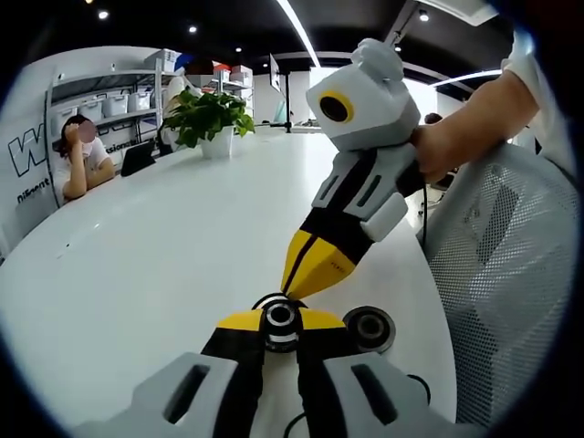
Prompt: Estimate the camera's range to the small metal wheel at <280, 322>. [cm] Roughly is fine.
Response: Roughly 12cm.

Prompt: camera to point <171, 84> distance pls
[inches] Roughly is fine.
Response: Roughly 37in.

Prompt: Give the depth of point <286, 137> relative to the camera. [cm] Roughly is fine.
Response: Roughly 137cm.

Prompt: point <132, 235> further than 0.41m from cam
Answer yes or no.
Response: No.

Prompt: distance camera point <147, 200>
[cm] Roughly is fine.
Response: Roughly 36cm.

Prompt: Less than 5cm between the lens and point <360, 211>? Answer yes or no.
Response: No.

